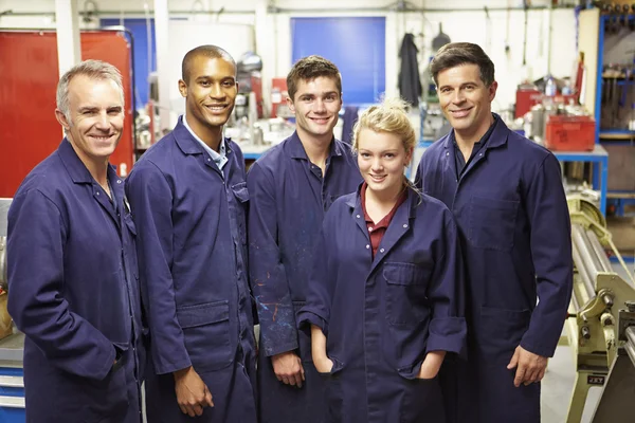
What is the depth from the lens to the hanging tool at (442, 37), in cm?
916.4
